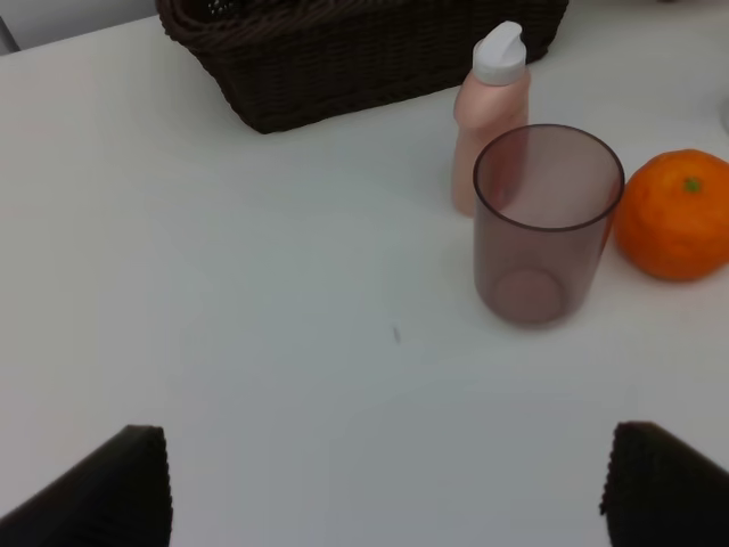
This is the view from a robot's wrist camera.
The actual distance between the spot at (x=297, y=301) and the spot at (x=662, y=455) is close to thirty-three centimetres.
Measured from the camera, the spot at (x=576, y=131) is thirty-five centimetres away.
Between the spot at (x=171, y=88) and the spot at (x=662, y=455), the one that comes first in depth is the spot at (x=662, y=455).
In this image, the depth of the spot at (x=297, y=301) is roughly forty-two centimetres.
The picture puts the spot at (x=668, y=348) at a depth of thirty-nine centimetres.
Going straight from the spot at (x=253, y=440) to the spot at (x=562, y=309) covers eighteen centimetres.
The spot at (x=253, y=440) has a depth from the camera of thirty-seven centimetres.
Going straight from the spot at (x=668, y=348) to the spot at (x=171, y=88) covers forty centimetres.
